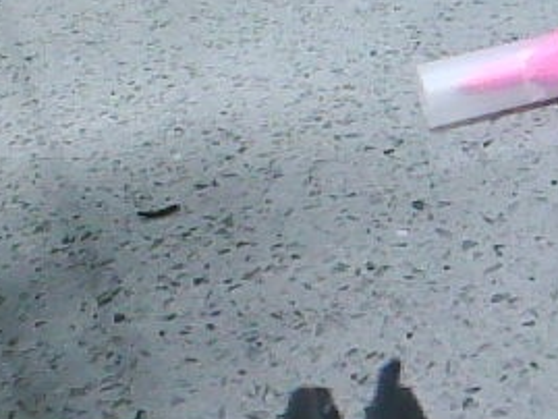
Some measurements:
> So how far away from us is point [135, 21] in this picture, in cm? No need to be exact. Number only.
32
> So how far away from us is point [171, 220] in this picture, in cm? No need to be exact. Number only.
23
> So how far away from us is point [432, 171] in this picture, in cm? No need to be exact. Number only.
22
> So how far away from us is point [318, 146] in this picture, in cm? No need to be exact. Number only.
24
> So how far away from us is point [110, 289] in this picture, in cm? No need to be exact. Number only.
22
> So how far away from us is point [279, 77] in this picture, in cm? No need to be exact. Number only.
27
